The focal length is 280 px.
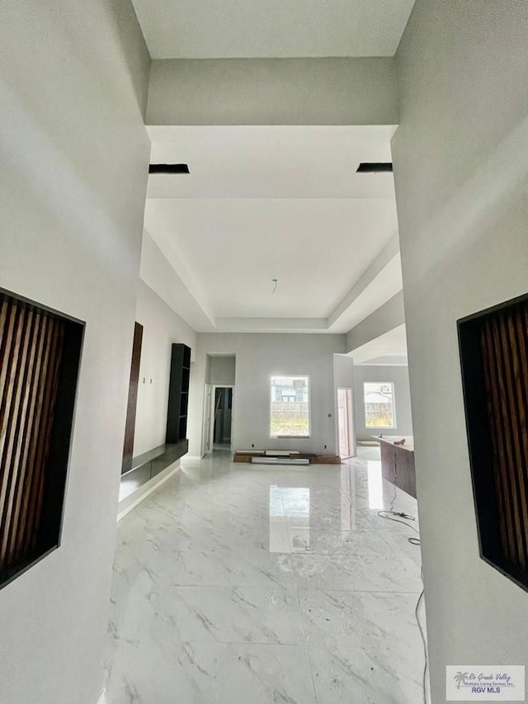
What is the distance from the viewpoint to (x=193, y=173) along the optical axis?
7.07ft

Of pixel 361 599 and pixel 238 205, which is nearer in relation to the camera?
pixel 361 599

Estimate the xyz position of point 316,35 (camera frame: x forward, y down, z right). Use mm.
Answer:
(1737, -1957, 324)

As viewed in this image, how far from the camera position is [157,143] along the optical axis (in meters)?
1.91

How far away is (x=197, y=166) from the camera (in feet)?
6.83

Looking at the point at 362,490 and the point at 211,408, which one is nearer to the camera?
the point at 362,490

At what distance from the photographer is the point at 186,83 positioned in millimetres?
1860

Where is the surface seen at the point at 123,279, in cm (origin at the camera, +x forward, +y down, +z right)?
(160, -41, -80)

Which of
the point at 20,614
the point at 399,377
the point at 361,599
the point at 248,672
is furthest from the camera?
the point at 399,377

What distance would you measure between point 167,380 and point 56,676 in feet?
16.1

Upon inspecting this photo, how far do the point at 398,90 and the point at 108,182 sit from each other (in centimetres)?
186

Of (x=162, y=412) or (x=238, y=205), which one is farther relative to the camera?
(x=162, y=412)

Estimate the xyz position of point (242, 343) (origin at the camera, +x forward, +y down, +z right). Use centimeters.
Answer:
(796, -23, -60)

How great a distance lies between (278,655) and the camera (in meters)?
1.77

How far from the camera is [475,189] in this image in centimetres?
106

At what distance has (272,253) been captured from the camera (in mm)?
4016

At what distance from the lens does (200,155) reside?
199 centimetres

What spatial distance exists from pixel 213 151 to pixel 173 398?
4.77 m

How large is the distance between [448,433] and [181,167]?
8.00 feet

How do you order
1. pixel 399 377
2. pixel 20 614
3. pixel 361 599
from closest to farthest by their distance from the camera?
pixel 20 614 → pixel 361 599 → pixel 399 377

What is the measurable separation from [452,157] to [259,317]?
6170 mm

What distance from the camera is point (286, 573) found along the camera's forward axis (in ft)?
8.54

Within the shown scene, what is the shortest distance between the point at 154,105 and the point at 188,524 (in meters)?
4.20
